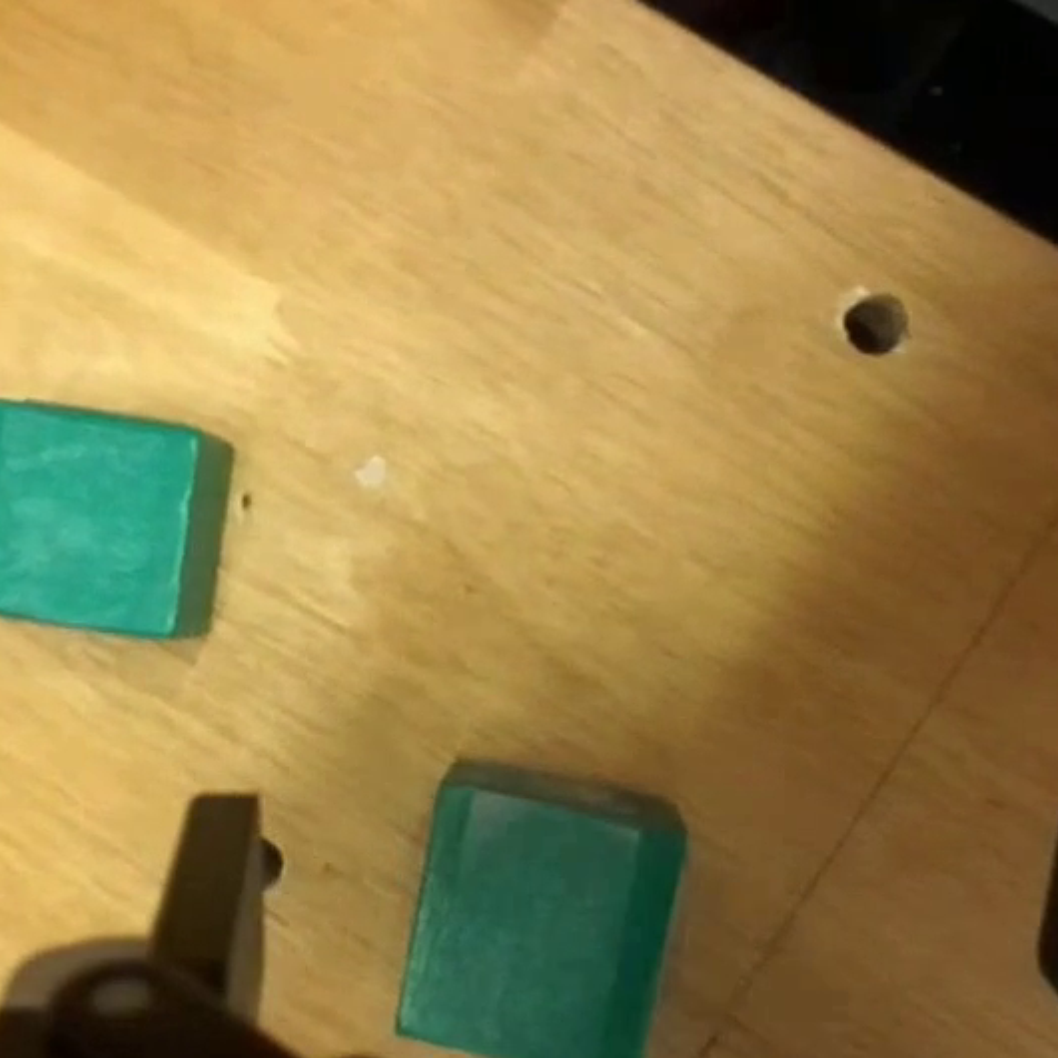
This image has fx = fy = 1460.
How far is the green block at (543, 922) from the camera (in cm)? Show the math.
Physical size ≈ 3.7 cm
Edge pixels: (418, 897), (667, 947)
Size in the image = √((667 − 418)² + (947 − 897)²) = 254 px
Depth = focal length × physical size ÷ size in the image = 1460 × 3.7 ÷ 254 = 21.3 cm
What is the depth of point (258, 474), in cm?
24.3
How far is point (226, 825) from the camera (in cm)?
14.5
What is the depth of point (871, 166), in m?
0.228
